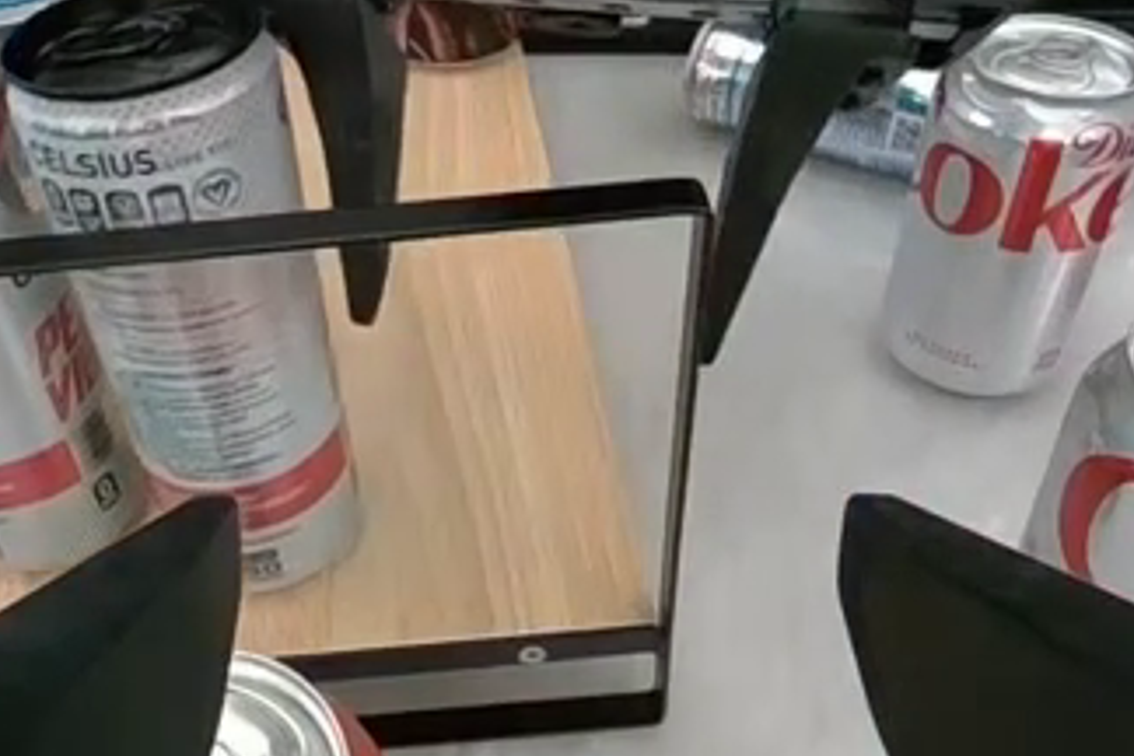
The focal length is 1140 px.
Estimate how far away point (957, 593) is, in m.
0.085
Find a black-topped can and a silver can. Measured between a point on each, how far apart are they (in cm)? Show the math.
Black-topped can: at (141, 64), depth ≈ 21.9 cm
Silver can: at (1034, 138), depth ≈ 33.5 cm
Gap across the image ≈ 23.6 cm
Depth gap = 33.5 - 21.9 = 11.6 cm
Total distance = sqrt(gap across the image^2 + depth gap^2) = sqrt(23.6^2 + 11.6^2) = 26.3 cm
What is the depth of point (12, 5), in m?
0.308
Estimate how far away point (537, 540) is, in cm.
31.8
